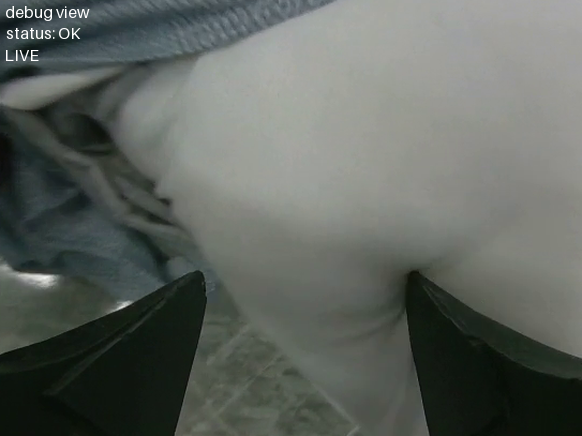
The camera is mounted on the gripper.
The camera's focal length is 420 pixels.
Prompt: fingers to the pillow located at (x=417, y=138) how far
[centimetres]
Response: Around 6.3 centimetres, I'd say.

